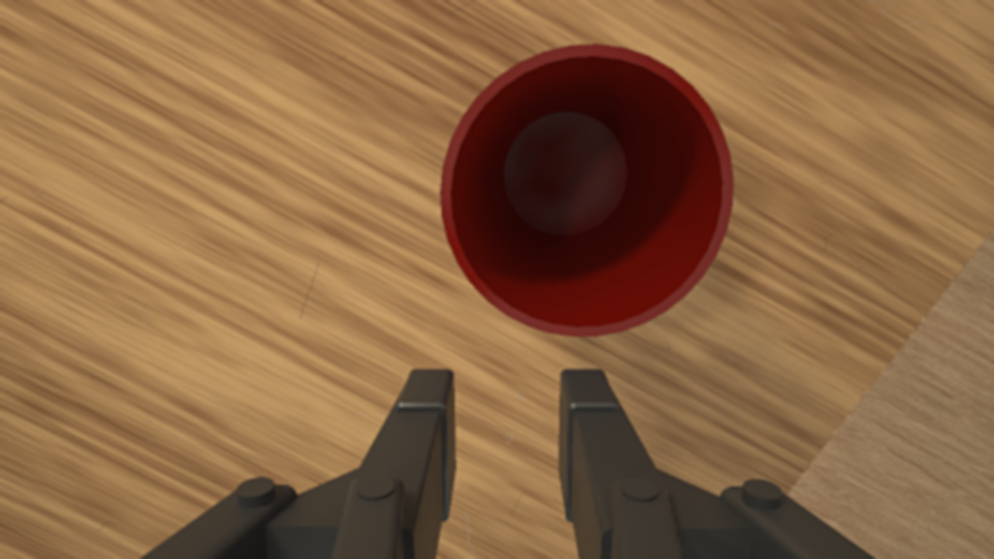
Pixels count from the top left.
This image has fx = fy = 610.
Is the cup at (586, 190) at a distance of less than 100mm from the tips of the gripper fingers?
No.
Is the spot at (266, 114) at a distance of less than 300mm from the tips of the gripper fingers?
Yes.
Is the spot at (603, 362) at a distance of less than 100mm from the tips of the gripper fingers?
No.
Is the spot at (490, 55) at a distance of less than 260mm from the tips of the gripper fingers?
Yes.
